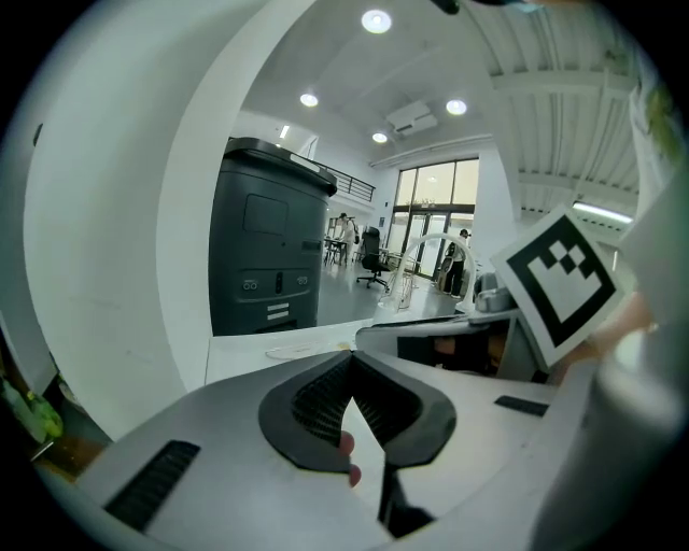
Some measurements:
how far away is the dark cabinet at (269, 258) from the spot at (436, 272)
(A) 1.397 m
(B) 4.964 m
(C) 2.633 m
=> B
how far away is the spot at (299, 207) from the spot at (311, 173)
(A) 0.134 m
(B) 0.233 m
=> A
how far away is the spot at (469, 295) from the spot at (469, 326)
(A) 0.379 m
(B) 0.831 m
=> A
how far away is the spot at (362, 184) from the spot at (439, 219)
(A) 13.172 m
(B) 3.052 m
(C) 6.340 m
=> B
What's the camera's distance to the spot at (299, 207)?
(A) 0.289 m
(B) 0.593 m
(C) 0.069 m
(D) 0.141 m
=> B
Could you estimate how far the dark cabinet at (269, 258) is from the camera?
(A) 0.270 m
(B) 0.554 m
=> B
